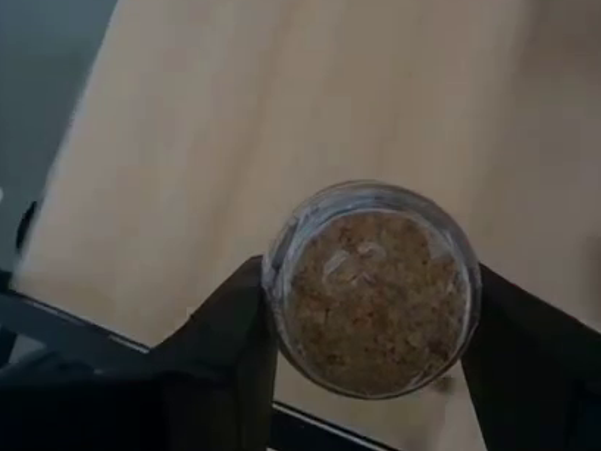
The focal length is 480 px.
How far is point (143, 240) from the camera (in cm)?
20.7
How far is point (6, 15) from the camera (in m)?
1.673
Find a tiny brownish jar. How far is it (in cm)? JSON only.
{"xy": [371, 291], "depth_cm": 7.7}
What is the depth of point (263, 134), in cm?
20.2
